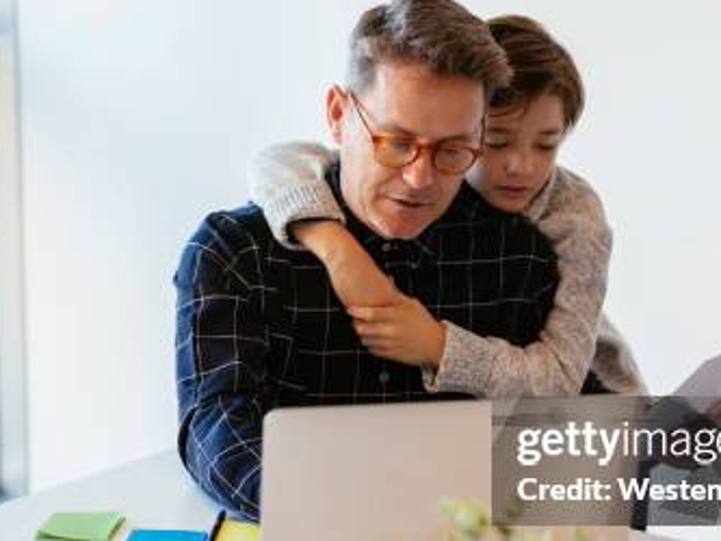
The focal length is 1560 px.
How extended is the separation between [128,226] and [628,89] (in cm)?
122

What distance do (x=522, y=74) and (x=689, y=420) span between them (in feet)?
2.28

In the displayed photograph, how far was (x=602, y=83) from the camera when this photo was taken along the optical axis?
2900 mm

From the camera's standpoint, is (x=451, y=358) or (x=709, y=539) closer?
(x=451, y=358)

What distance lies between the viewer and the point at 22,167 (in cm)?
360

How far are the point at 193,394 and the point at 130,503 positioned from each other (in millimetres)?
163

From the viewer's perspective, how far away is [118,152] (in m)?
3.50

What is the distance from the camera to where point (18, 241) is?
12.0 feet

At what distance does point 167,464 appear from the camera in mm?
2084

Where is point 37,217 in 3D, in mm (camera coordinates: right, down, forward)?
(-744, -122, 3618)

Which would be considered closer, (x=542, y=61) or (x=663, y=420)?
(x=542, y=61)

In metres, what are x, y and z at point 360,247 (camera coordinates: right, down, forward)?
(0.00, -0.03, 2.06)

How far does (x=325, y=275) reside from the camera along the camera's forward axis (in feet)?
6.94

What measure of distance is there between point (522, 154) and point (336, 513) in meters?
0.78

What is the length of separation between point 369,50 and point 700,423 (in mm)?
894

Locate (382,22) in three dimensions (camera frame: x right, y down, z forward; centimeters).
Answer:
(3, -32, 203)

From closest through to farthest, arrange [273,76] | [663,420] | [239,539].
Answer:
[239,539], [663,420], [273,76]

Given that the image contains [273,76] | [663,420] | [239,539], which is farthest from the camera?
[273,76]

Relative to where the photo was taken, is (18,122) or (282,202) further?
(18,122)

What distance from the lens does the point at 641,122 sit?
2.87m

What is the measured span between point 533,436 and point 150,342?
78.4 inches

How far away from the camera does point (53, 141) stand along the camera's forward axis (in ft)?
11.7

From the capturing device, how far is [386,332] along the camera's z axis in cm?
201
